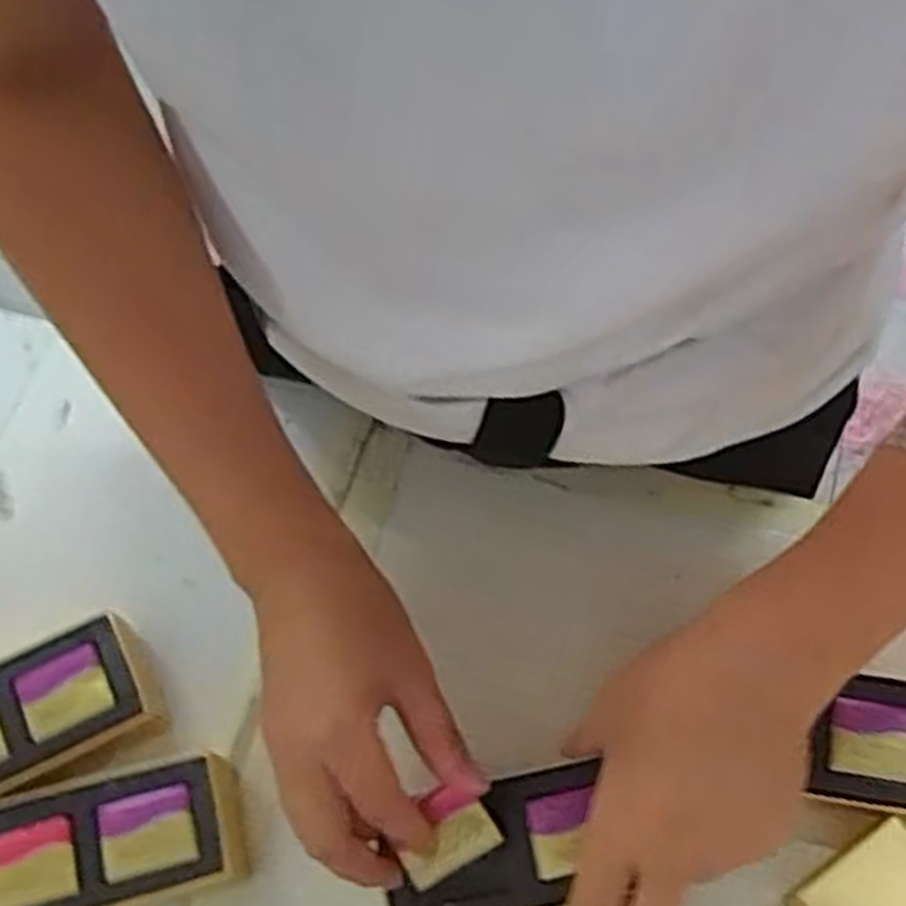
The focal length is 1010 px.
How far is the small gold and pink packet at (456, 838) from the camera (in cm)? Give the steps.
Edge pixels: (399, 863), (488, 811)
Real size ≈ 4.0 cm
Size in the image = √((488 - 399)² + (863 - 811)²) = 103 px
Distance from the camera = focal length × real size / size in the image = 1010 × 4.0 / 103 = 39.2 cm
